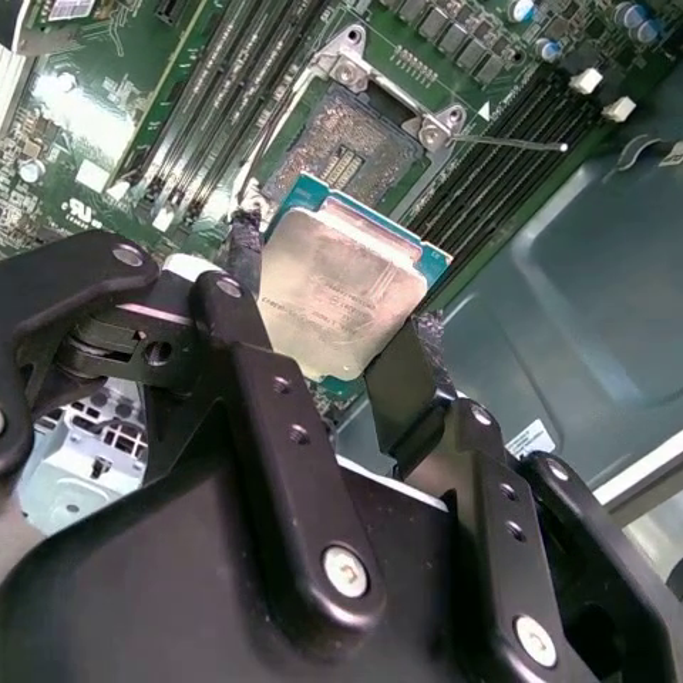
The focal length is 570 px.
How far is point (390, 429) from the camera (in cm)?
13.8
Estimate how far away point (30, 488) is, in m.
0.266
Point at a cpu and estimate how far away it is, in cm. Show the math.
Position in the image: (345, 282)
Opposite edges: (263, 246), (398, 328)
Size in the image = √((398 − 263)² + (328 − 246)²) = 158 px
Actual size ≈ 4.2 cm
Depth = focal length × actual size / size in the image = 570 × 4.2 / 158 = 15.2 cm
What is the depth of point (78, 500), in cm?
26.9
